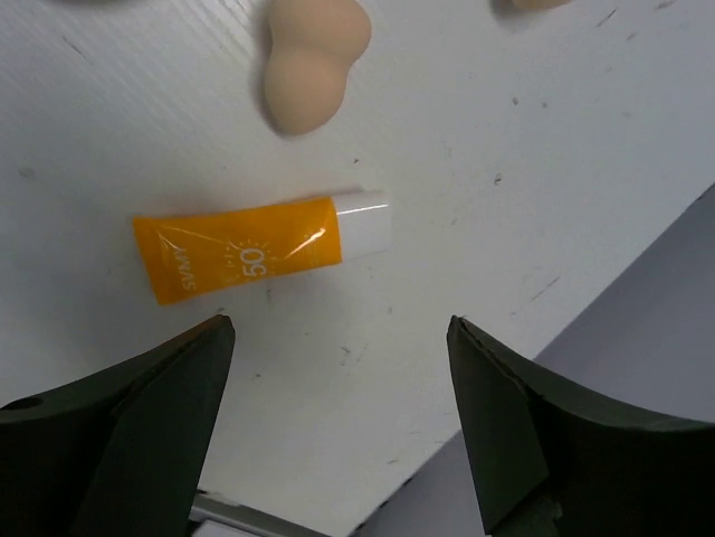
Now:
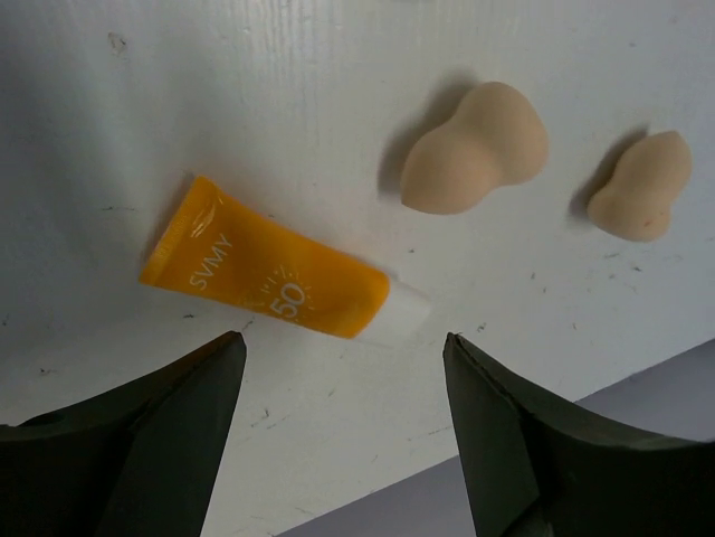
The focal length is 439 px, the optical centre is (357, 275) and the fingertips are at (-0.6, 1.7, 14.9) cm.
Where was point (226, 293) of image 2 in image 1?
[210, 282]
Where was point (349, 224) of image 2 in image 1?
[280, 176]
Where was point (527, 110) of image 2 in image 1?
out of view
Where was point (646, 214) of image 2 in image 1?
out of view
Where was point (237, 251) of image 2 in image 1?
[192, 250]
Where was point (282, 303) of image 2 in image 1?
[249, 267]
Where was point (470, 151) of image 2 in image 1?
[302, 60]
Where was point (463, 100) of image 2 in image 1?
[269, 23]
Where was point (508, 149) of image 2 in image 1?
[321, 39]
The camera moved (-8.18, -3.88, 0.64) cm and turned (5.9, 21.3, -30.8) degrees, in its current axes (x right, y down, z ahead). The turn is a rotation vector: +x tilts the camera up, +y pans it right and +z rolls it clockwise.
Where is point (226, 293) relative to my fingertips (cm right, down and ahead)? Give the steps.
Same point in image 1: (210, 282)
Lens distortion: small
Without the rotation = (210, 282) rotated by (-5.9, -21.3, 30.8) degrees = (11, 189)
Parallax in x = 11 - 226 = -215 px
Pixels from centre = 11 - 357 = -346 px
Depth = (focal length · move right - pixels from centre · move ahead) / parallax = (439 · (-8.18) - (-346) · 0.64) / (-215) = (-3591.02 - (-221.44)) / (-215) = -3369.58 / (-215) = 15.7 cm
Right of the camera = (x - centre x) · depth / focal length = (226 - 357) · 15.7 / 439 = -4.7 cm
Down from the camera = (y - centre y) · depth / focal length = (293 - 275) · 15.7 / 439 = 0.6 cm
Offset = (right, down, depth) - fingertips = (-4.7, 0.6, 15.7) - (-0.6, 1.7, 14.9) = (-4.1, -1.1, 0.8) cm
Is that point where the fingertips would close? maybe
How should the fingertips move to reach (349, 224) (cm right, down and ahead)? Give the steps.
Same point in image 1: (280, 176)
Lens distortion: small
Without the rotation = (280, 176) rotated by (-5.9, -21.3, 30.8) degrees = (164, 139)
Parallax in x = 164 - 349 = -185 px
Pixels from centre = 164 - 357 = -193 px
Depth = (focal length · move right - pixels from centre · move ahead) / parallax = (439 · (-8.18) - (-193) · 0.64) / (-185) = (-3591.02 - (-123.52)) / (-185) = -3467.5 / (-185) = 18.7 cm
Right of the camera = (x - centre x) · depth / focal length = (349 - 357) · 18.7 / 439 = -0.3 cm
Down from the camera = (y - centre y) · depth / focal length = (224 - 275) · 18.7 / 439 = -2.2 cm
Offset = (right, down, depth) - fingertips = (-0.3, -2.2, 18.7) - (-0.6, 1.7, 14.9) = (0.3, -3.9, 3.8) cm
Is that point where the fingertips would close? no
